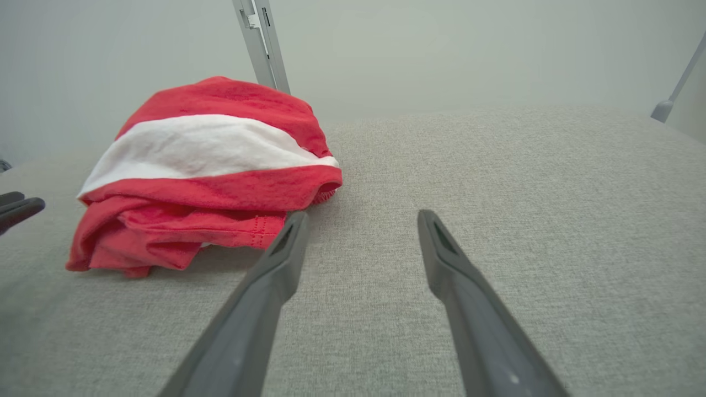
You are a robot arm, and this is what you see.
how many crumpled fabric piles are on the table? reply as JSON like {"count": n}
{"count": 1}
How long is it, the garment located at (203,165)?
around 17.8 centimetres
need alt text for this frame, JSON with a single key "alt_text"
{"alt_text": "Wrist camera view of two dark gripper fingers over a grey surface, with crumpled striped fabric to the left"}
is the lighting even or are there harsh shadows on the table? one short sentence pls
The lighting is soft and fairly even, with no harsh shadows.
